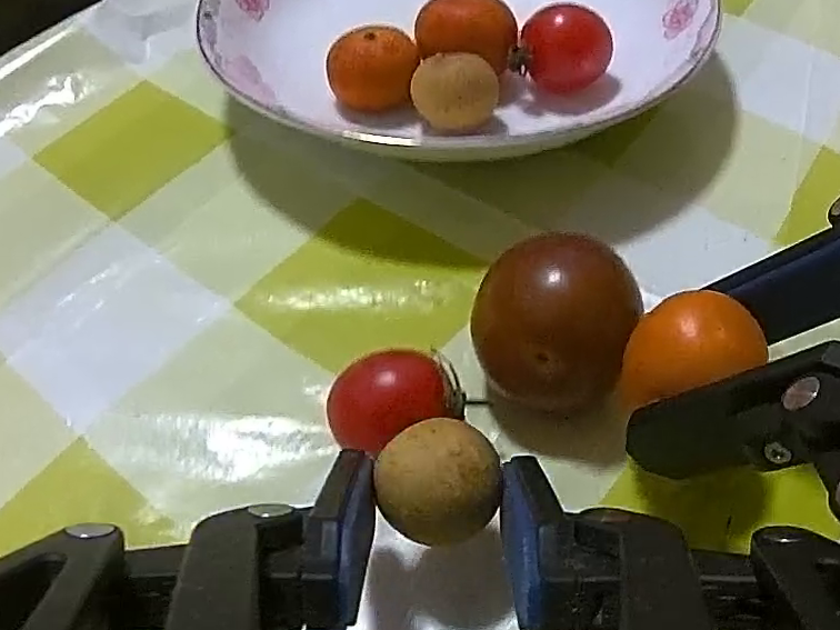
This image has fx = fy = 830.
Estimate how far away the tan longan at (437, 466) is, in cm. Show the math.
Physical size ~ 2.4 cm
Edges: (437, 418), (437, 547)
Apparent size = 547 - 418 = 129 px
Depth = focal length * physical size / apparent size = 830 * 2.4 / 129 = 15.4 cm
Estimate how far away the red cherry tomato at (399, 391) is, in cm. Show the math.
Physical size ~ 2.9 cm
Edges: (327, 421), (450, 372)
Apparent size = sqrt((450 - 327)**2 + (421 - 372)**2) = 132 px
Depth = focal length * physical size / apparent size = 830 * 2.9 / 132 = 18.2 cm
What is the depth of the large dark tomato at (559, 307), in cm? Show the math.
Physical size ~ 4.3 cm
Edges: (519, 407), (588, 235)
Apparent size = sqrt((588 - 519)**2 + (407 - 235)**2) = 185 px
Depth = focal length * physical size / apparent size = 830 * 4.3 / 185 = 19.3 cm
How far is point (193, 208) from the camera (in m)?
0.249
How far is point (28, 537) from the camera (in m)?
0.174
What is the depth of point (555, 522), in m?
0.119
